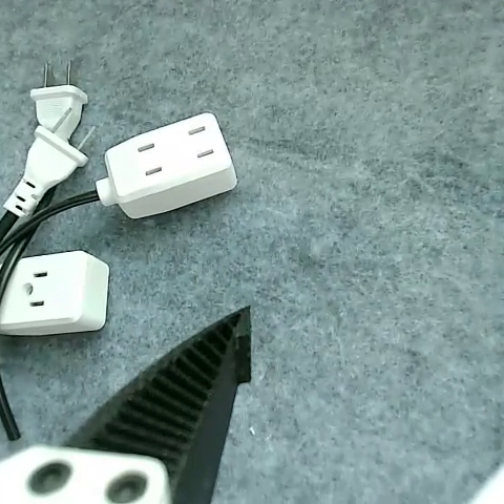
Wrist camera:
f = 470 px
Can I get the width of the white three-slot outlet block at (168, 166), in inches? The white three-slot outlet block at (168, 166): about 1.3 in.
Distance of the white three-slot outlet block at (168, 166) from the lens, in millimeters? 186 mm from the camera.
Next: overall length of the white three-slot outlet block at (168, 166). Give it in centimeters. About 5.1 cm.
